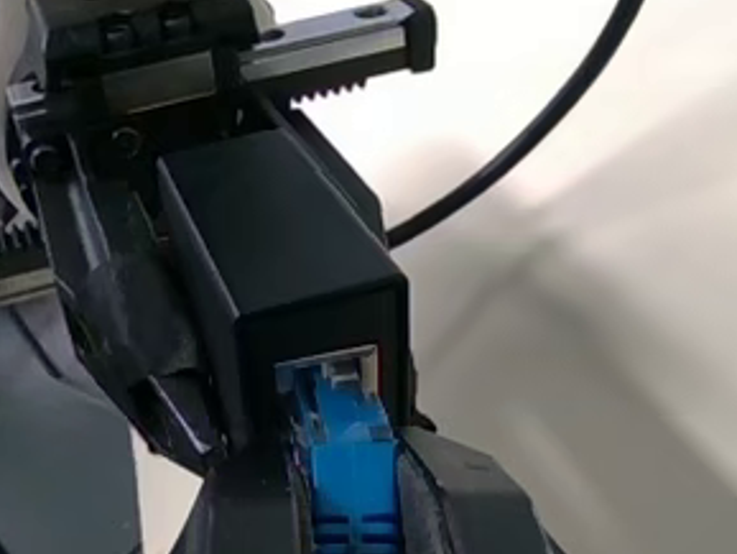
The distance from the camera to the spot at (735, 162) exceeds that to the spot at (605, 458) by 4.2 centimetres.
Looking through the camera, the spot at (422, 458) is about 8.7 centimetres away.
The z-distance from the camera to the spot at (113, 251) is 13.1 centimetres.
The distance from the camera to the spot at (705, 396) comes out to 22.6 centimetres.
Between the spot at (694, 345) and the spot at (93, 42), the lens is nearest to the spot at (93, 42).
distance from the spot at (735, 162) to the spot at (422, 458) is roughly 20.8 centimetres
